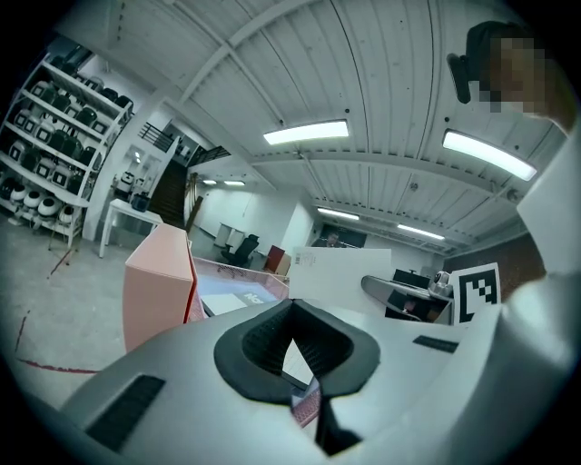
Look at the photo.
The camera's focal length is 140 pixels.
depth at point column 361, row 194 ... 3.0 metres
point column 220, row 213 depth ... 4.9 metres
point column 396, row 193 z distance from camera ... 2.4 metres
